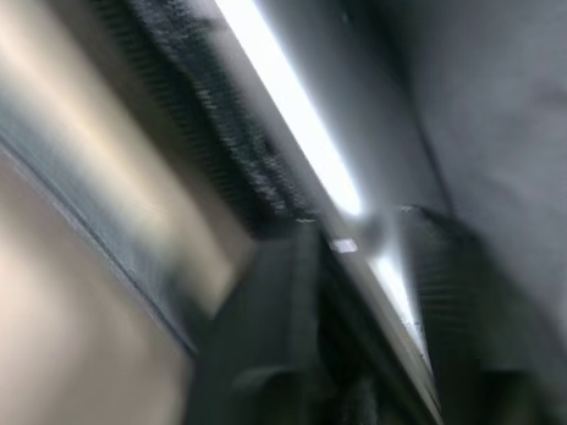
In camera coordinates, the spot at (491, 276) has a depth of three inches.
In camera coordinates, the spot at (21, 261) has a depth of three inches.
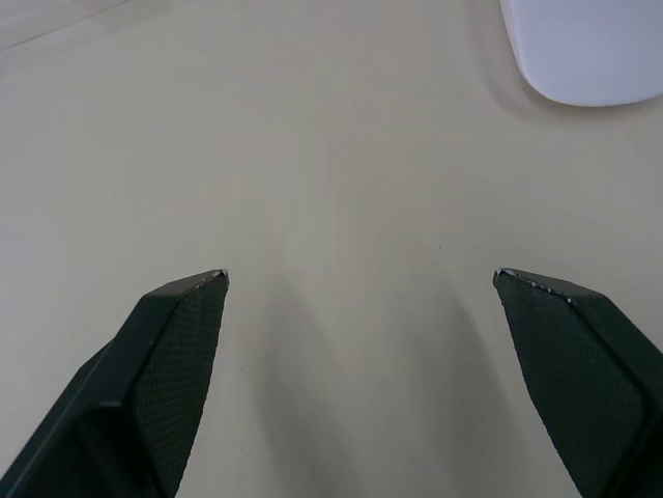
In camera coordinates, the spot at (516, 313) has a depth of four inches.
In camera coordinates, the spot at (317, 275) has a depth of six inches.
